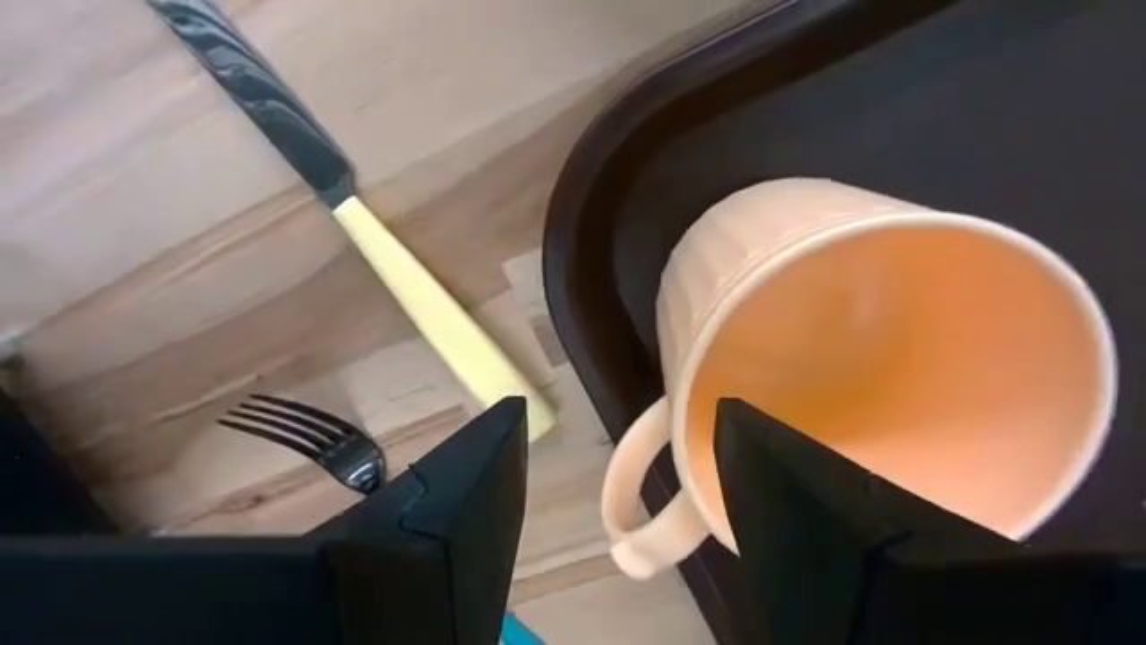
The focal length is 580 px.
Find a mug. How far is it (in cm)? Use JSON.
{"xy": [869, 312], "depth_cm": 18.7}
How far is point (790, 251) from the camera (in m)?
0.111
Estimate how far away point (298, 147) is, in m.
0.200
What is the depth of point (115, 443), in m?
0.248
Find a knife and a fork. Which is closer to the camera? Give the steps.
Knife: pixel (478, 364), depth ≈ 21.1 cm
Fork: pixel (276, 420), depth ≈ 23.8 cm
Comparison: 21.1 < 23.8
Closer: knife
